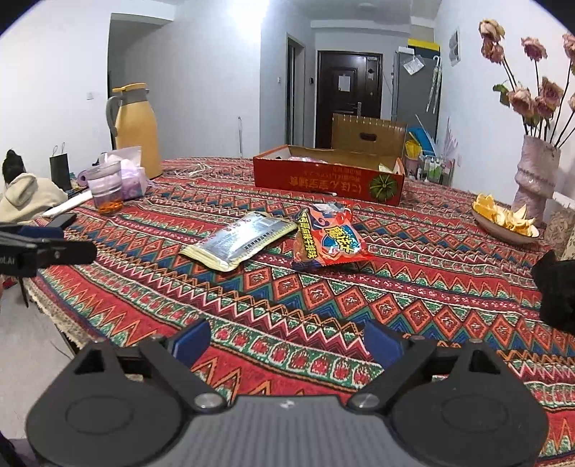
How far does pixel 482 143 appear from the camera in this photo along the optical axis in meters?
1.145

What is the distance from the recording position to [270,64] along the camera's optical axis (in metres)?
2.622

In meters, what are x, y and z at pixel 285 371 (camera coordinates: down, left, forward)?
(0.089, 0.003, 0.199)

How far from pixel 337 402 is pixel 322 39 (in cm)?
542.5

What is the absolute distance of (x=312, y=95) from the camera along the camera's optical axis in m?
4.203

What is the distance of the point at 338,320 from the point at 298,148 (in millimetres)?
632

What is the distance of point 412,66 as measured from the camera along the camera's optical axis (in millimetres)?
2222

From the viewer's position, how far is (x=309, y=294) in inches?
11.15

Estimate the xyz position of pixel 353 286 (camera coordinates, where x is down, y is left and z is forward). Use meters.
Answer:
(0.031, -0.072, 0.296)

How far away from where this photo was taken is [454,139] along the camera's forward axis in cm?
177.6

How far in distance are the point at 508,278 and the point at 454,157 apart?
195.9cm

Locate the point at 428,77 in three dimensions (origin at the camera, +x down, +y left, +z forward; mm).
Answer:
(-2073, -1594, 2219)

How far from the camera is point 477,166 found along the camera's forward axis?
4.058 feet

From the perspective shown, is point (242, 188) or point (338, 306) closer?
point (338, 306)

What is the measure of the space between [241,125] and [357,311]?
3.140m

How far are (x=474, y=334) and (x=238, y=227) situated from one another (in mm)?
339

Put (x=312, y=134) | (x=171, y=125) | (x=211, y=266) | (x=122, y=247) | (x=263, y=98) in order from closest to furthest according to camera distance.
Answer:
(x=211, y=266), (x=122, y=247), (x=263, y=98), (x=171, y=125), (x=312, y=134)

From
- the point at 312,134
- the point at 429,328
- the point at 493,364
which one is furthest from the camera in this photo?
the point at 312,134

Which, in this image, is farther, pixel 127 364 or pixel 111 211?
pixel 111 211

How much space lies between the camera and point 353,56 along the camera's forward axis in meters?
3.680

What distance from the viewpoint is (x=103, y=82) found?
1.901m

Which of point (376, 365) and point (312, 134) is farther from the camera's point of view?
point (312, 134)

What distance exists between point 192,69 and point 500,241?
11.981 ft
